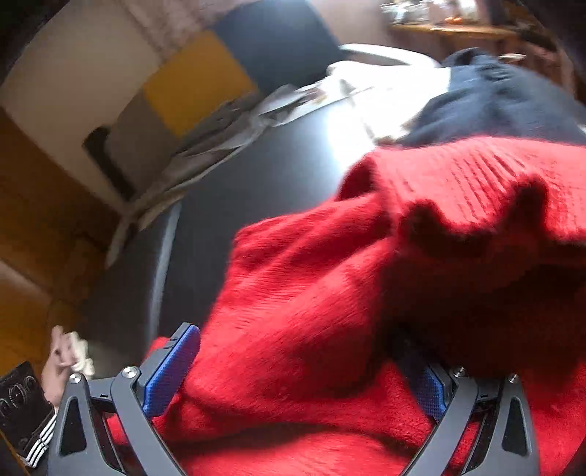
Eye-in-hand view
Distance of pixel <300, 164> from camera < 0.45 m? yes
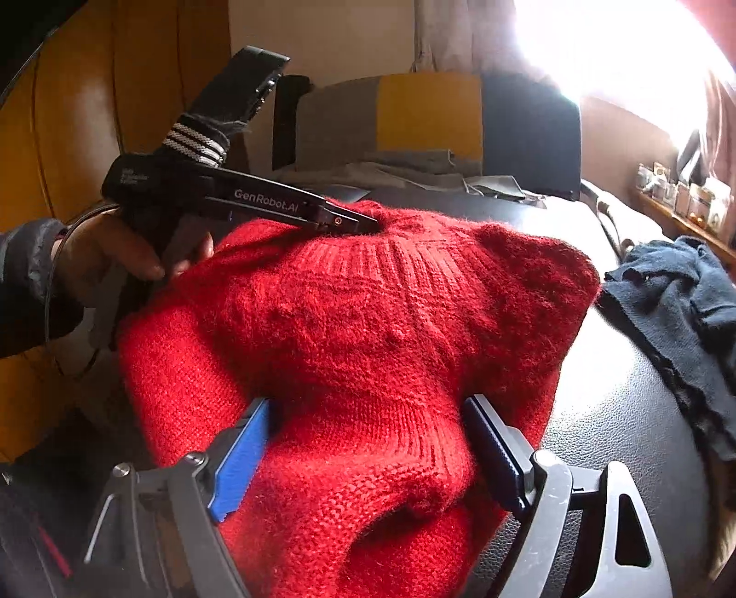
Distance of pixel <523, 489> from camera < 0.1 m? yes
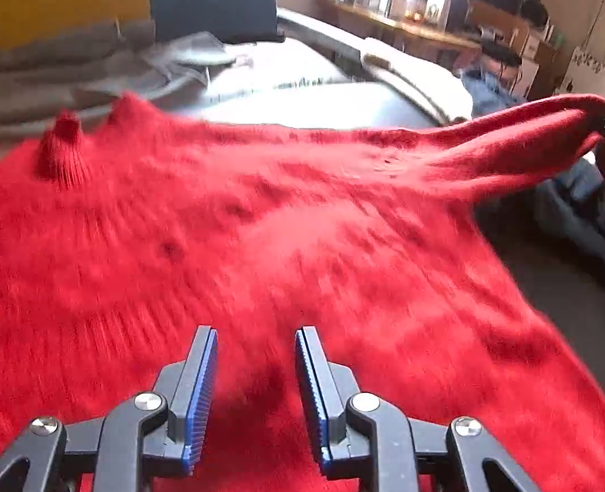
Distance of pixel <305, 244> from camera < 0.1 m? no
